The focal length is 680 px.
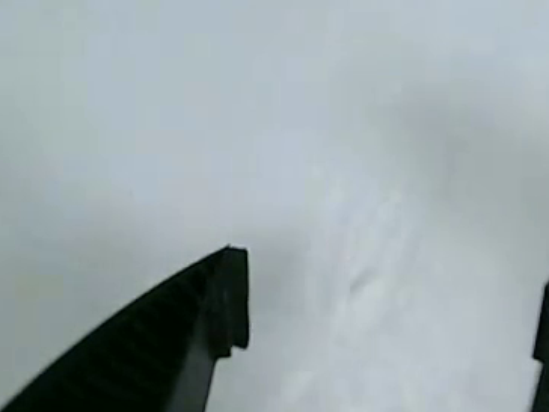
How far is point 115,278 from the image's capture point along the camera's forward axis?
0.696 ft

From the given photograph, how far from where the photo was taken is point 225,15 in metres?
0.273

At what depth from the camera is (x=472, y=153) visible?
0.236 metres

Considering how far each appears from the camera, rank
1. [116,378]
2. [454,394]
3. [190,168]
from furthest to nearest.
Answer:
[190,168] → [454,394] → [116,378]

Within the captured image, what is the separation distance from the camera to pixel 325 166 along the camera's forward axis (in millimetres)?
233

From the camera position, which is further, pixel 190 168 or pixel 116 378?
pixel 190 168

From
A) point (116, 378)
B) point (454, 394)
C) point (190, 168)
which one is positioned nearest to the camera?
point (116, 378)

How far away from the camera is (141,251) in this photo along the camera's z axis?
0.217 metres

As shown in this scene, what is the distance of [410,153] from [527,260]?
0.052 m

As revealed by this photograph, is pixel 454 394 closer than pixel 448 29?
Yes

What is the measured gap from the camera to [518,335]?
202 mm

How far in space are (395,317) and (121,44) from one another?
0.149m

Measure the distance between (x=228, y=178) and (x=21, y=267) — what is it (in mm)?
71

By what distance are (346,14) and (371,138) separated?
6.4 cm

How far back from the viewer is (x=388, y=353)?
7.84 inches

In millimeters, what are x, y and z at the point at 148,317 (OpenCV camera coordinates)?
(-20, 18, 110)

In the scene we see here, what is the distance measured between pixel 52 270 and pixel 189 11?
12.1cm

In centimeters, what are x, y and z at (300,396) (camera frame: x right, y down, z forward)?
(0.7, 5.2, 19.4)

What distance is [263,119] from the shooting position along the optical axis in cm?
24.4

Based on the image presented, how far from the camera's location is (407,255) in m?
0.215

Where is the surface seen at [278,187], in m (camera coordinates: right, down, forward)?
(0.001, -0.006, 0.229)

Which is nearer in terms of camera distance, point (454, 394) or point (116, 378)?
point (116, 378)
